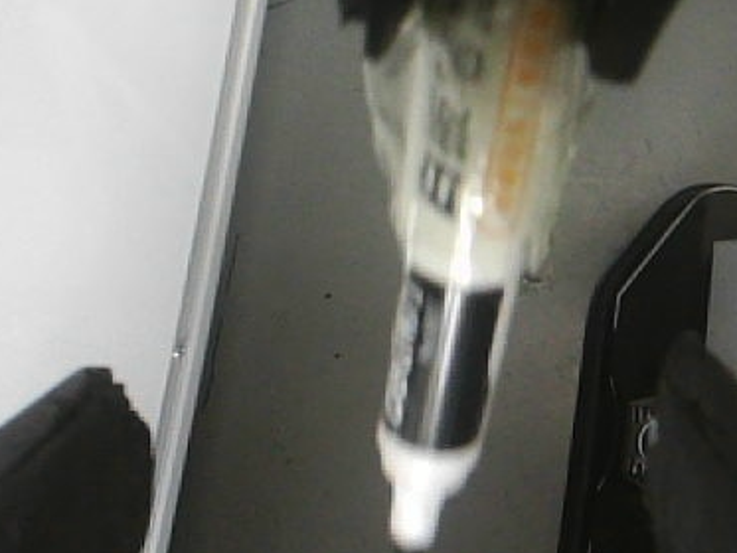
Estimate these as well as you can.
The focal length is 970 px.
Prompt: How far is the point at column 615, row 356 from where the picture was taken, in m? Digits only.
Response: 0.965

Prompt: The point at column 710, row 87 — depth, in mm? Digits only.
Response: 1107

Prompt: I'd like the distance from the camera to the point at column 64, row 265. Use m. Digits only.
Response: 0.373

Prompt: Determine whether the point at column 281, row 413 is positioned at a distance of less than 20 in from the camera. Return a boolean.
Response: false

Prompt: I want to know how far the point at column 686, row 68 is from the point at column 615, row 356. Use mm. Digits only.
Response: 377

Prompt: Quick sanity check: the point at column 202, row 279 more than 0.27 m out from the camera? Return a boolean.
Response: true

